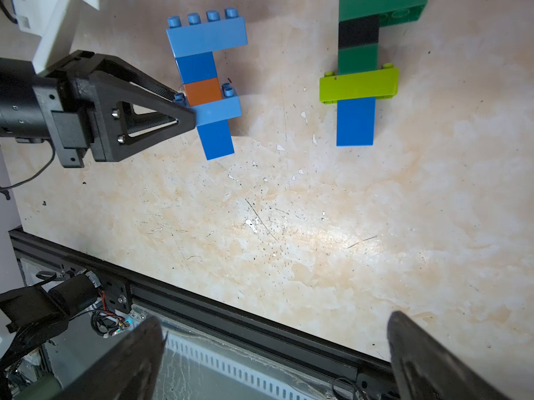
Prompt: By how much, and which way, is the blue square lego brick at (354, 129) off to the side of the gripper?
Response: Right 7.1 centimetres

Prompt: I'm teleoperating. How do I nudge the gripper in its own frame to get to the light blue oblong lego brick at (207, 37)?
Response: Left 5.8 centimetres, up 11.4 centimetres, forward 16.8 centimetres

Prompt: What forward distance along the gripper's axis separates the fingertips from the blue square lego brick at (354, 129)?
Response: 14.7 centimetres

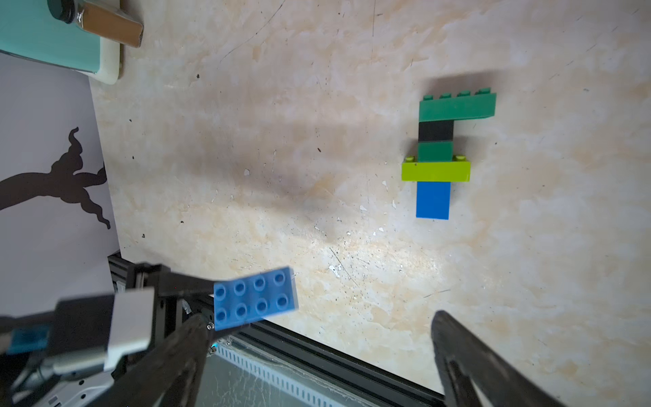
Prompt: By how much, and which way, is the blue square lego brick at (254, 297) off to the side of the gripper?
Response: Left 5.2 centimetres

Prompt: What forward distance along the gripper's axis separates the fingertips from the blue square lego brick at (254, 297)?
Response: 6.6 centimetres

